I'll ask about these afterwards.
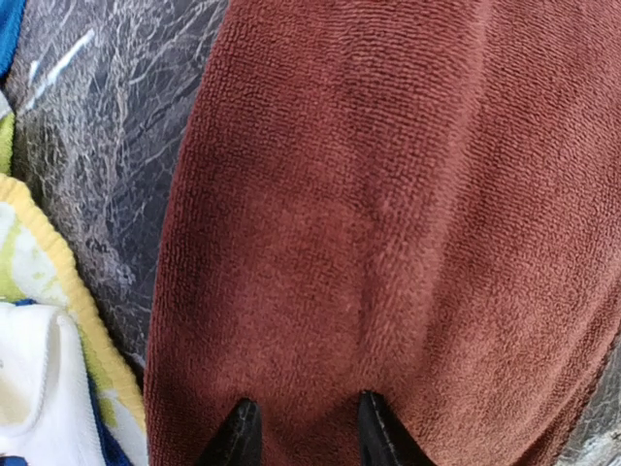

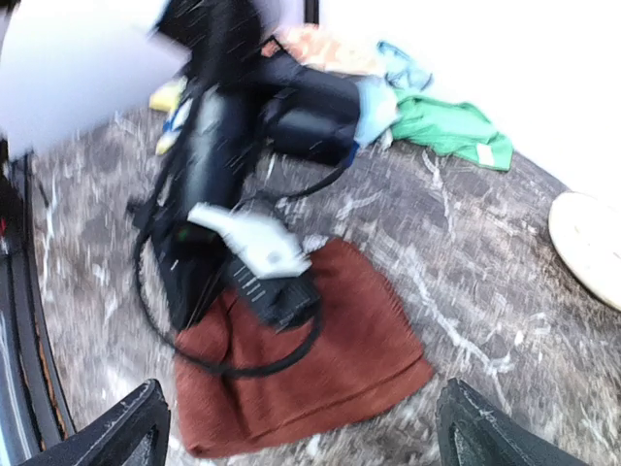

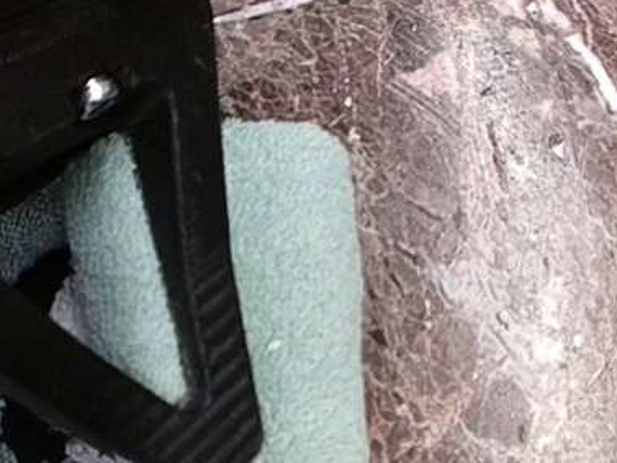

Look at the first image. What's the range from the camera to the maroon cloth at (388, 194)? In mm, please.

75 mm

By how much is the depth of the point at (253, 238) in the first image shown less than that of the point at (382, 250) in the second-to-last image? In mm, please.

257 mm

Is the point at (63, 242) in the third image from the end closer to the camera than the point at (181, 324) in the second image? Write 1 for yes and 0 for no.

1

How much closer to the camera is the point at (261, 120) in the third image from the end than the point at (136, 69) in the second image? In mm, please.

504 mm

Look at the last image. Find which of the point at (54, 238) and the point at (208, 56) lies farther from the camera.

the point at (54, 238)

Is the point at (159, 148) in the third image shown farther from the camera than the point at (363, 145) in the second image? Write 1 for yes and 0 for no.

0

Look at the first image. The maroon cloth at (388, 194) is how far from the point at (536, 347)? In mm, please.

59 mm

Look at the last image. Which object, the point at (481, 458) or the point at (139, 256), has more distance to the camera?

the point at (481, 458)

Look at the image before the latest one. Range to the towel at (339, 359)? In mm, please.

251 mm

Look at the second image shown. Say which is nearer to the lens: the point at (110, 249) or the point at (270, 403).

the point at (270, 403)

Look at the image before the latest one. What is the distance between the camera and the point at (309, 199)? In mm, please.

395 mm

